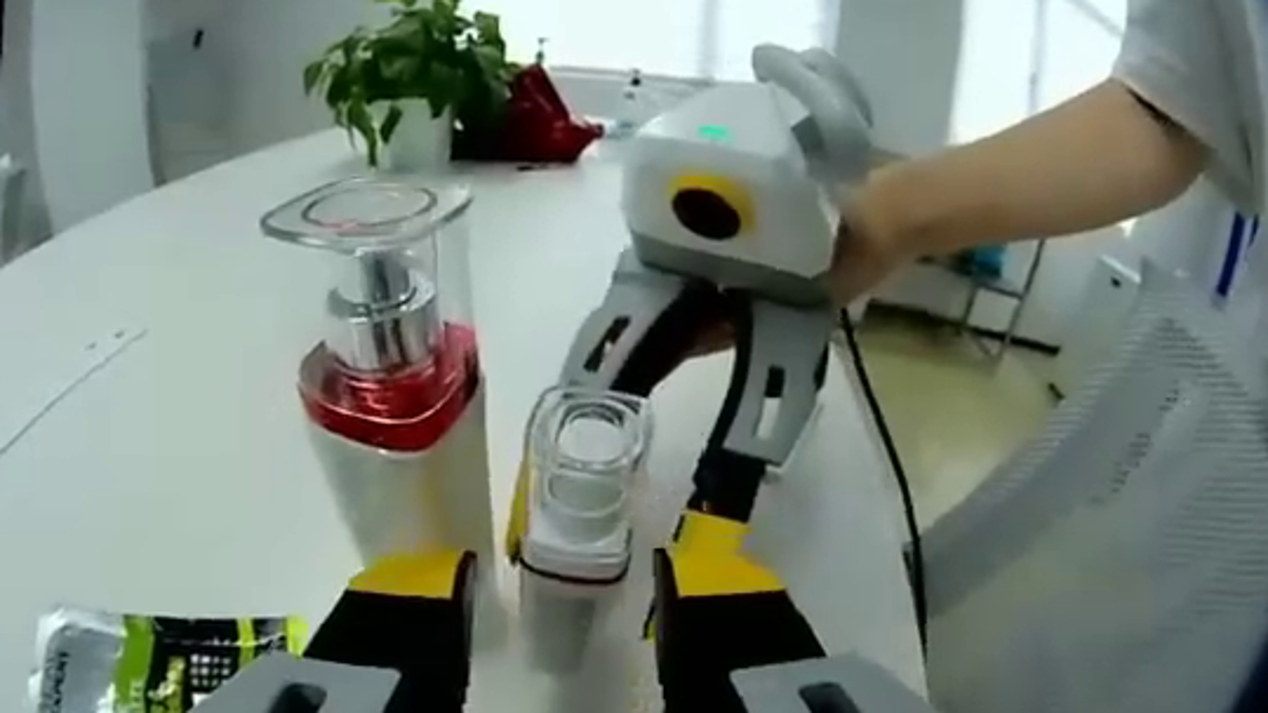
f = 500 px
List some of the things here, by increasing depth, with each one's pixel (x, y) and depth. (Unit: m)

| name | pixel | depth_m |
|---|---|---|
| red and white blender | [391, 394] | 0.100 |
| red bag | [537, 125] | 0.873 |

